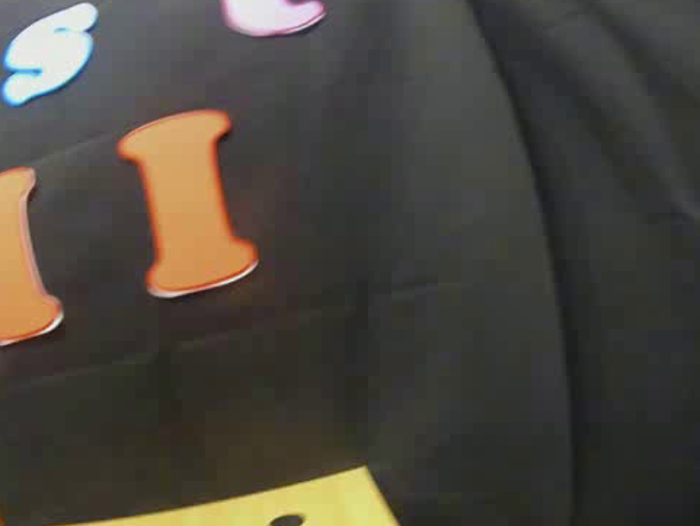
Please report how much more distance separates the camera from the surface at <488, 507> than from the surface at <614, 101>. A rough figure will do. 89 millimetres
What's the distance to the surface at <476, 51> from the camera position? A rough figure will do. 697 millimetres
What's the depth to the surface at <691, 268>? A rough figure will do. 476 millimetres
